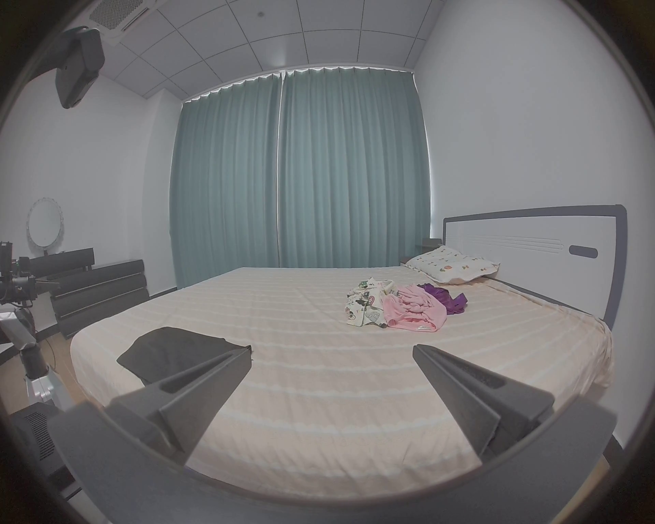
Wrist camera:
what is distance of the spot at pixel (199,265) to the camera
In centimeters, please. Approx. 203.6 cm
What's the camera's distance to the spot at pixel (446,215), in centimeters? Approx. 147.4 cm
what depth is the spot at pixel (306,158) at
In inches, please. Approx. 69.4 in
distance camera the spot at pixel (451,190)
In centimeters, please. Approx. 134.0 cm
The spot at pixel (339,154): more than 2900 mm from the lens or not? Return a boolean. False
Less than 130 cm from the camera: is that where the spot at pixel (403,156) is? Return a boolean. False
